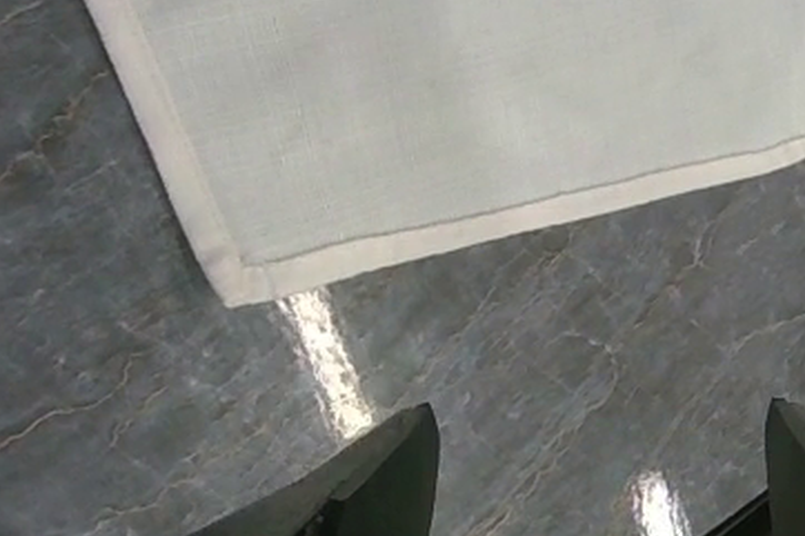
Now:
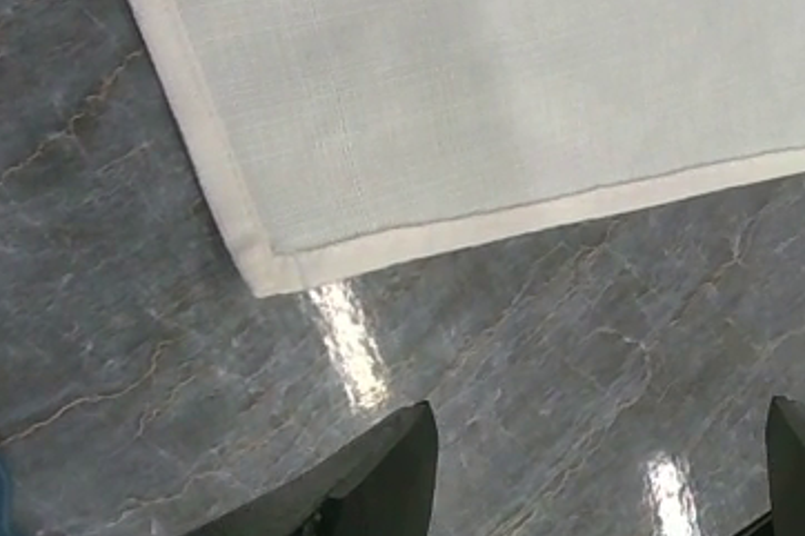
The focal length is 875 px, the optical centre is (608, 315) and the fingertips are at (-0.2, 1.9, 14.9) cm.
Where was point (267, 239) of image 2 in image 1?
[237, 250]
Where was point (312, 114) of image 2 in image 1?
[277, 130]
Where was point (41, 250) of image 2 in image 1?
[12, 266]
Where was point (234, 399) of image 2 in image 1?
[206, 408]
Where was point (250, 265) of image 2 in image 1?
[220, 276]
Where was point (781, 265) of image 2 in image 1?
[743, 267]
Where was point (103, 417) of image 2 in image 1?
[76, 428]
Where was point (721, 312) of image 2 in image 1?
[685, 314]
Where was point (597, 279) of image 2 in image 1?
[560, 284]
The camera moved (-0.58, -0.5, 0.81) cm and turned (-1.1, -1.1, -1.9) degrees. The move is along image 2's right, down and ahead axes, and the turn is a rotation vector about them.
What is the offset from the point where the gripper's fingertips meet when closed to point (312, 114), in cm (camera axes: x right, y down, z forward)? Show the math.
In image 1: (277, 130)
Lens distortion: small
Without the rotation = (277, 130) rotated by (1.1, 1.1, 1.9) degrees = (301, 103)
Disparity in x = 301 - 312 = -11 px
Pixels from centre = 301 - 608 = -307 px
Depth = (focal length × move right - pixels from centre × move ahead) / disparity = (875 × (-0.58) - (-307) × 0.81) / (-11) = (-507.5 - (-248.67)) / (-11) = -258.83 / (-11) = 23.5 cm
Right of the camera = (x - centre x) × depth / focal length = (312 - 608) × 23.5 / 875 = -7.9 cm
Down from the camera = (y - centre y) × depth / focal length = (114 - 315) × 23.5 / 875 = -5.4 cm
Offset = (right, down, depth) - fingertips = (-7.9, -5.4, 23.5) - (-0.2, 1.9, 14.9) = (-7.7, -7.3, 8.6) cm
If I closed now, would that point be between the fingertips? no
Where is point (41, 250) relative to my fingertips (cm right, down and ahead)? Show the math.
In image 1: (12, 266)
Lens distortion: small
Without the rotation = (12, 266) rotated by (1.1, 1.1, 1.9) degrees = (38, 231)
Disparity in y = 231 - 250 = -19 px
Pixels from centre = 231 - 315 = -84 px
Depth = (focal length × move down - pixels from centre × move ahead) / disparity = (875 × (-0.5) - (-84) × 0.81) / (-19) = (-437.5 - (-68.04)) / (-19) = -369.46 / (-19) = 19.4 cm
Right of the camera ≈ -12.7 cm
Down from the camera ≈ -1.5 cm
Offset = (right, down, depth) - fingertips = (-12.7, -1.5, 19.4) - (-0.2, 1.9, 14.9) = (-12.5, -3.4, 4.5) cm
If I closed now, would that point be between the fingertips? no
